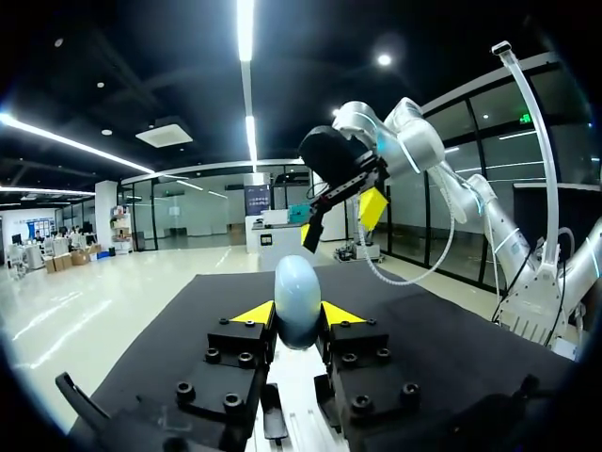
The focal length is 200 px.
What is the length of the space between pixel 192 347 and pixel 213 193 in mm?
5070

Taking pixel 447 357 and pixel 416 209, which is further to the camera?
pixel 416 209

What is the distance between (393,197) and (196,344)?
3.747m

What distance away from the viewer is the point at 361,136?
0.302 metres

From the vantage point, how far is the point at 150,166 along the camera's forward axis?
3.876 m

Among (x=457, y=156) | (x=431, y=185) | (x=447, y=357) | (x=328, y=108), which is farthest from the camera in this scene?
(x=328, y=108)

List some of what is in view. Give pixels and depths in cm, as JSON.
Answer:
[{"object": "case", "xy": [297, 299], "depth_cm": 9.1}]

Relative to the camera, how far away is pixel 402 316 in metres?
0.339

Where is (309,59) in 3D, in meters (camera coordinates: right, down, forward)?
(0.071, -1.982, 1.689)

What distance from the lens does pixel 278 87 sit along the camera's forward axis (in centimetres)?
220.7

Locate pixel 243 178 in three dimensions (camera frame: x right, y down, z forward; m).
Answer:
(-1.578, -1.322, 4.875)

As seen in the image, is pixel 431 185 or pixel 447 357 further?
pixel 431 185

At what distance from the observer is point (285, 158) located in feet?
16.209

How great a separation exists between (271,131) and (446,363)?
4098 millimetres

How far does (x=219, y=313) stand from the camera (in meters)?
0.404

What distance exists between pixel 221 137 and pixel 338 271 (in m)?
3.869

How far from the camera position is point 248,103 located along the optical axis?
2265mm

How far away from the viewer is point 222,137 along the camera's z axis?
3.470 metres
